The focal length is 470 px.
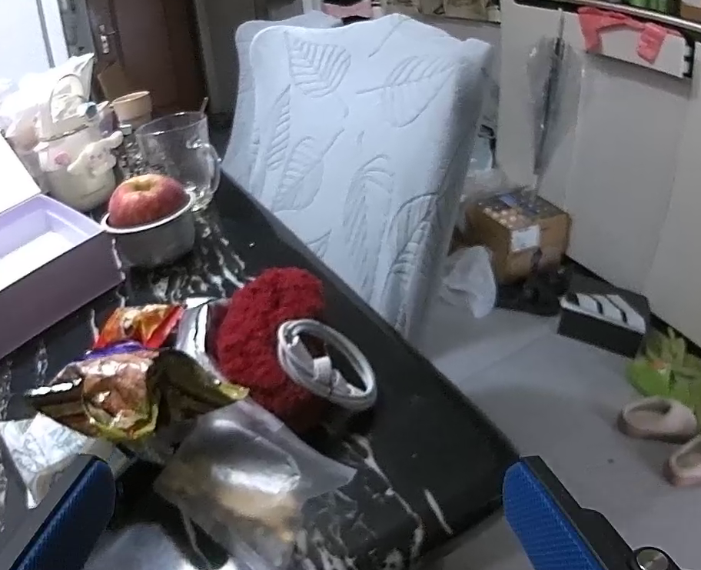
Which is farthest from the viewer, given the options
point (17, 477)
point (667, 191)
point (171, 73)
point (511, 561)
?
point (171, 73)

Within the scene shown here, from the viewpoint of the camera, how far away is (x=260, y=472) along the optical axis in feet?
0.703

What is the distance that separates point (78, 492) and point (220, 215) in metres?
0.474

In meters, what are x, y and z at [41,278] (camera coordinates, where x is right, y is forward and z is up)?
(-0.269, 0.352, 0.010)

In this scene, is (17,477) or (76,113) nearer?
(17,477)

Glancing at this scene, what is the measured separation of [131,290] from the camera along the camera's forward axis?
0.411m

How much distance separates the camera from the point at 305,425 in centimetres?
25.7

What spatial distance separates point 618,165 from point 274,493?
151.4 centimetres

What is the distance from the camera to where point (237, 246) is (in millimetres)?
468

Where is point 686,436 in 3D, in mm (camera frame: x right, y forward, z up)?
(915, 994, -380)

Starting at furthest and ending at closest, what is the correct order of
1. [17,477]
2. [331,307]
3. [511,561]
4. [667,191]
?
[667,191] → [511,561] → [331,307] → [17,477]

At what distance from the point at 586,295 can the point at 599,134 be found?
1.731 ft

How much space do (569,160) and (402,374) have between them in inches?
58.40

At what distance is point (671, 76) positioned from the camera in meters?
1.032

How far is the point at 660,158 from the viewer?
1172mm

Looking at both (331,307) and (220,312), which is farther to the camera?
(331,307)

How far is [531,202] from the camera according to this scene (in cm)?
165.2

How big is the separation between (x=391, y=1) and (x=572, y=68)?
1006 millimetres

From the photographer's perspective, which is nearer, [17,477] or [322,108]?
[17,477]

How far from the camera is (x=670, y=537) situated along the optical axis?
31.74 inches

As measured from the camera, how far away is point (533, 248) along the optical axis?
157.5 centimetres

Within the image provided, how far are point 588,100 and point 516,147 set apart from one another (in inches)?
16.35

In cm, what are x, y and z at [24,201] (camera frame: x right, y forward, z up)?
(-40.7, 49.1, 11.3)
